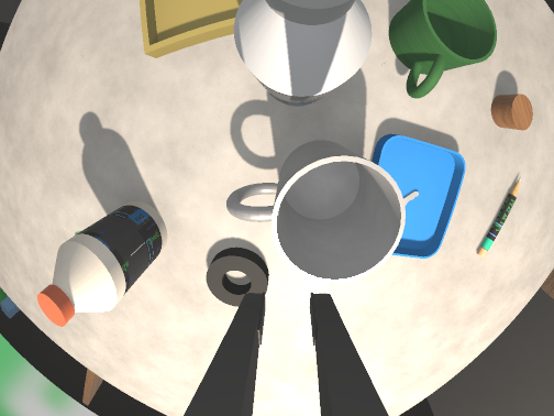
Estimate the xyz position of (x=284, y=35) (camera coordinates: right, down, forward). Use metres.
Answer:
(0.002, -0.059, 0.078)

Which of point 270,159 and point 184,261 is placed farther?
point 184,261

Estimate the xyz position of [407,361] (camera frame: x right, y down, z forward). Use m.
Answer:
(0.202, 0.247, 0.339)

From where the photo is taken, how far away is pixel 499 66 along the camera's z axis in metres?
0.197

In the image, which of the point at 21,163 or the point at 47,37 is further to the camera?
the point at 21,163

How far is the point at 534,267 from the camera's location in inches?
11.02

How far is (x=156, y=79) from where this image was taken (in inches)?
8.96

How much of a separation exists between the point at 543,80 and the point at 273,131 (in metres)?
0.368

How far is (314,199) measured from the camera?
256 millimetres

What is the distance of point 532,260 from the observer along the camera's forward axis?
27.5cm

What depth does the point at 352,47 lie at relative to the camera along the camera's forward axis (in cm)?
8.9

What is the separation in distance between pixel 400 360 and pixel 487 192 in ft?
0.913

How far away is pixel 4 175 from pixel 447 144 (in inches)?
24.88

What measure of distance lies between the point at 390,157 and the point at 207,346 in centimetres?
33.8

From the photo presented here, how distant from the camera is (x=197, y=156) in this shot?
25.2 cm

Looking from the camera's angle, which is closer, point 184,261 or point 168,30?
point 168,30

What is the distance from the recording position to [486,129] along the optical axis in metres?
0.224
